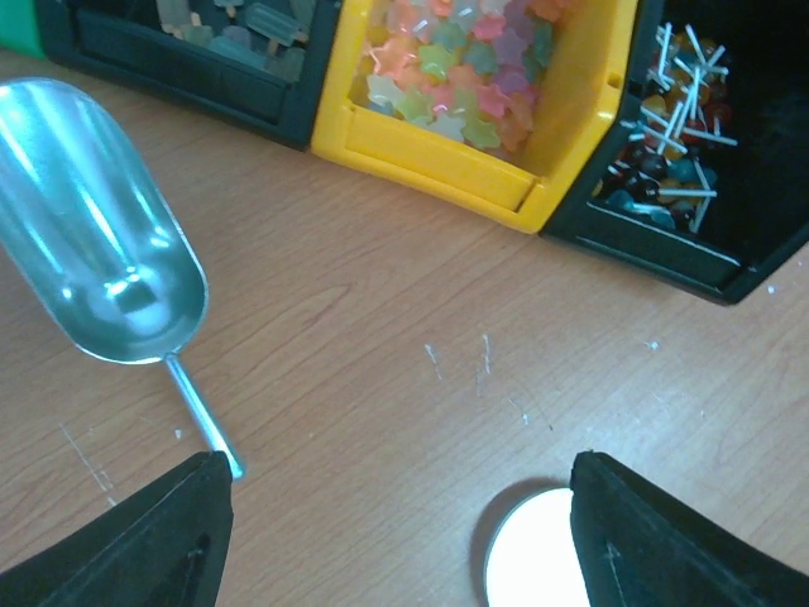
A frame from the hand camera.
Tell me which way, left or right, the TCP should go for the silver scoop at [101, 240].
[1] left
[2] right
[1]
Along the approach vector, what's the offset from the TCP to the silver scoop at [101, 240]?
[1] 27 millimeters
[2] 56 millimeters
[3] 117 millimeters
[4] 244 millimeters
[3]
